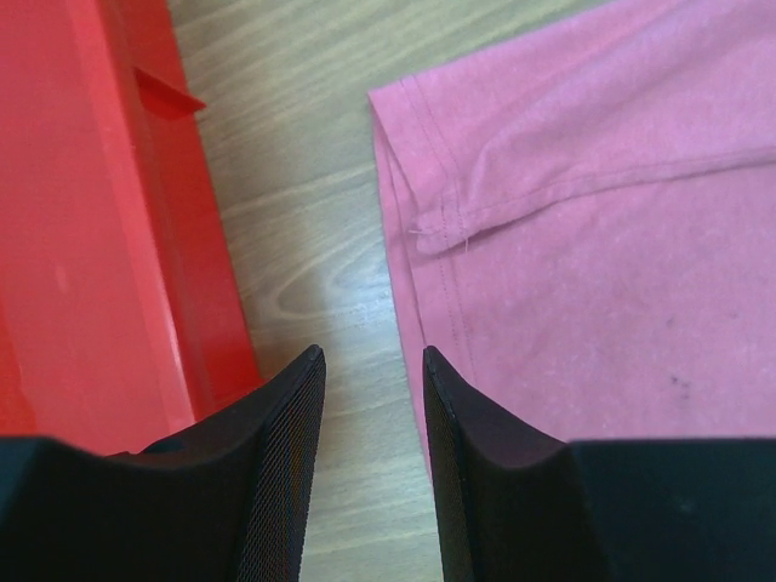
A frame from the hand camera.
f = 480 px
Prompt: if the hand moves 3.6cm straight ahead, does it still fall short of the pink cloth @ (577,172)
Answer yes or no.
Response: yes

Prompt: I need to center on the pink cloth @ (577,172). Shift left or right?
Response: right

